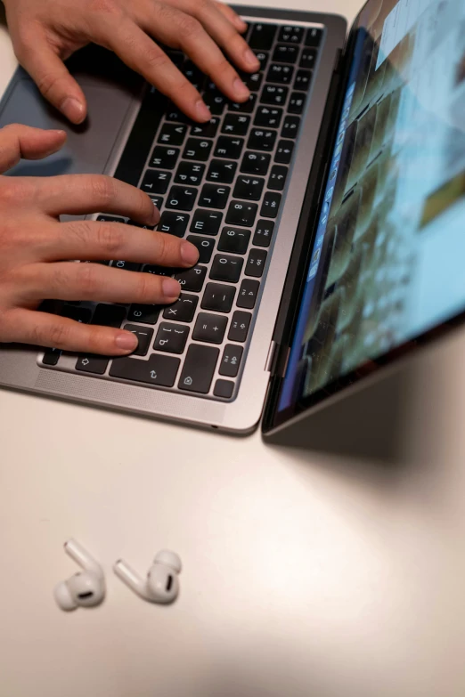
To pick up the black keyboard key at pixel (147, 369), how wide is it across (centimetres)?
That'd be about 1.6 centimetres.
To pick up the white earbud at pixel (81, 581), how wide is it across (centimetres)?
That'd be about 2.2 centimetres.
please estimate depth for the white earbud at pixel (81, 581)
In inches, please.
Maybe 12.2 inches.
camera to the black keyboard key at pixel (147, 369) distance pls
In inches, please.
Approximately 14.0 inches.
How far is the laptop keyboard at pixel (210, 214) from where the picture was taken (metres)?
The laptop keyboard at pixel (210, 214) sits about 0.400 metres away.
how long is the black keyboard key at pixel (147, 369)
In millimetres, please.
Approximately 37 millimetres.
